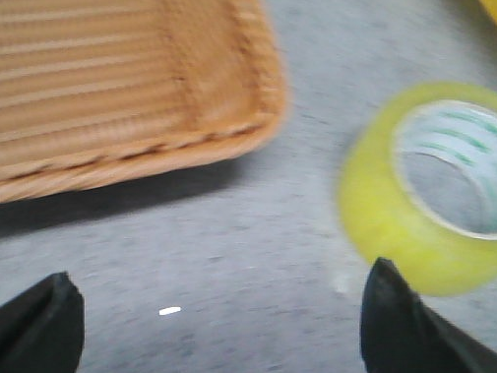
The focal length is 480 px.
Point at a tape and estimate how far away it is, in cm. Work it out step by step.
Location: (463, 125)
Opposite edges: (443, 83), (443, 294)
Apparent span = 294 − 83 = 211 px
Physical span ≈ 11.6 cm
Distance = focal length × physical span ÷ apparent span = 480 × 11.6 ÷ 211 = 26.4 cm
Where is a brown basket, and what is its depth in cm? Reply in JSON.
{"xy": [55, 91], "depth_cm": 28.1}
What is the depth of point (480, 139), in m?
0.276
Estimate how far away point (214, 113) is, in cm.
25.8
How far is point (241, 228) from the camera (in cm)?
26.7
